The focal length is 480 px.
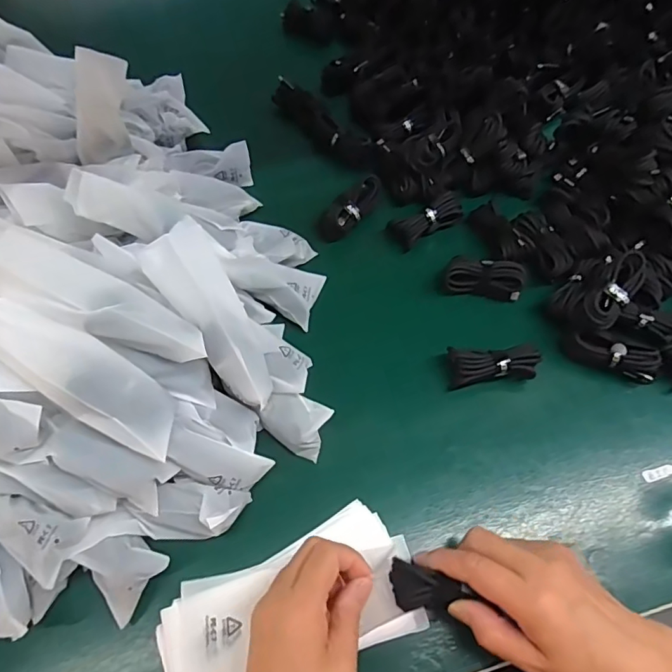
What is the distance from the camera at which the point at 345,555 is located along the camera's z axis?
320mm

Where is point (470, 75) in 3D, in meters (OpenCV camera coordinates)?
(0.150, -0.291, 0.541)

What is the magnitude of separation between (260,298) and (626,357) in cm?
33.2

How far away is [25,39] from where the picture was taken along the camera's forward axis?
63.8 centimetres

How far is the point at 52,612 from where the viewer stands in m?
0.366

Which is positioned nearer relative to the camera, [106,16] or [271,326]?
[271,326]

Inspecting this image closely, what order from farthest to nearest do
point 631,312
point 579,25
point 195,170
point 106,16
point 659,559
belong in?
point 106,16
point 579,25
point 195,170
point 631,312
point 659,559

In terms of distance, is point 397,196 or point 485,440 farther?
point 397,196

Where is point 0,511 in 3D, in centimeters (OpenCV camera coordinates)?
(-23.7, 12.4, 34.3)

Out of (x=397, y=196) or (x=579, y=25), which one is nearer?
(x=397, y=196)

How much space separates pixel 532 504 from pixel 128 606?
0.314 m

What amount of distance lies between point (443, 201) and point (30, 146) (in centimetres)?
41.2

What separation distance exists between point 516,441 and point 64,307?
366 millimetres

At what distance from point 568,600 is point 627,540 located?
123 millimetres

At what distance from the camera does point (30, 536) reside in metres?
0.337

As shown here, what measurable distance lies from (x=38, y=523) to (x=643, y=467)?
46.3 cm

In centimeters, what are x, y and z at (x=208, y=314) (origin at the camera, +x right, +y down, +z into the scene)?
(-9.7, -1.6, 36.8)

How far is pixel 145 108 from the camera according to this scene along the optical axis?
1.810ft

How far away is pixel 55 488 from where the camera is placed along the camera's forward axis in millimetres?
346

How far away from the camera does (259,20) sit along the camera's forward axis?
0.706m

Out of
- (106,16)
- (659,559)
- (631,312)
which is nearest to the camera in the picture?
(659,559)

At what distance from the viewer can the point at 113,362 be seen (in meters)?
0.346

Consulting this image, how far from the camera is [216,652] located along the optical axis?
0.336 m
